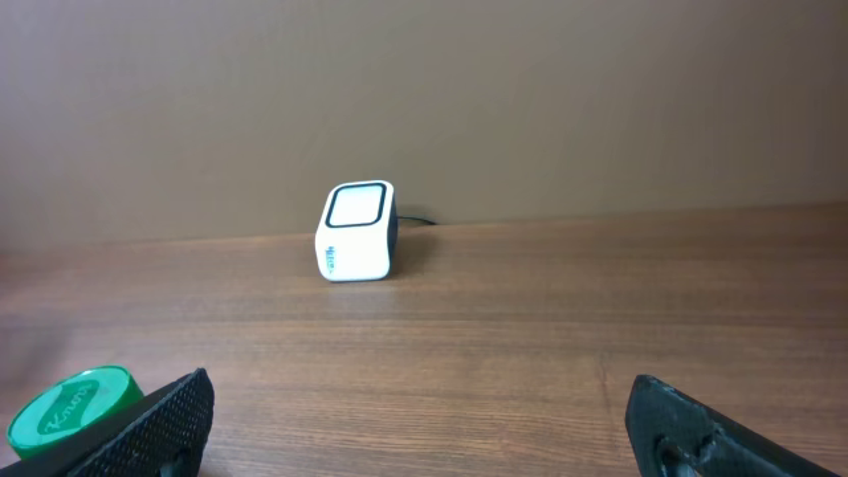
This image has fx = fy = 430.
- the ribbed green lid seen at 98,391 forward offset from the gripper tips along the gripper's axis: 5.2in.
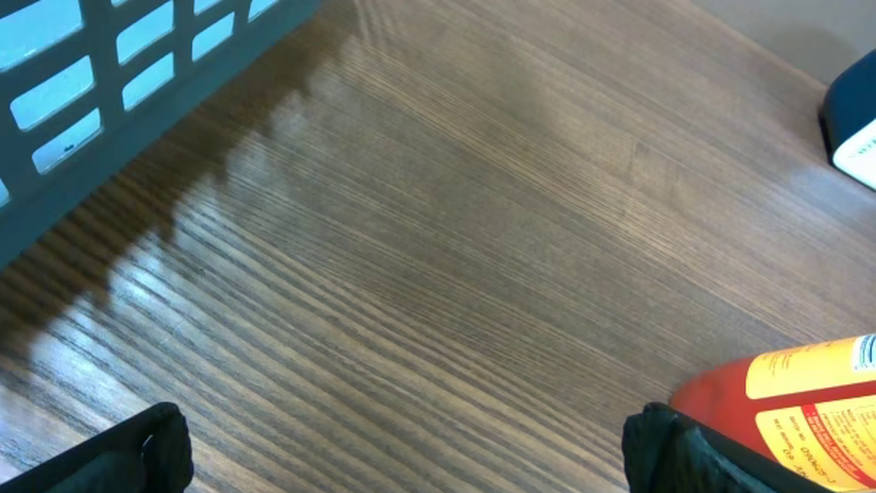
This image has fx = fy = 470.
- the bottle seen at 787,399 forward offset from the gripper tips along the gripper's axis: 2.7in.
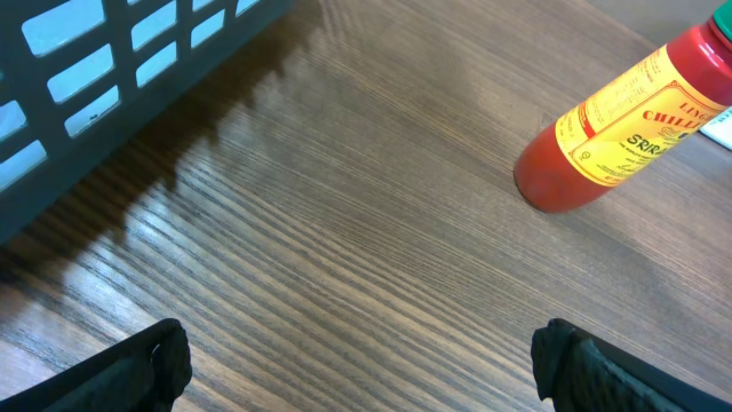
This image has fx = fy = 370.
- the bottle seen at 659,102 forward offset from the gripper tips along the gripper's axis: 5.1in.
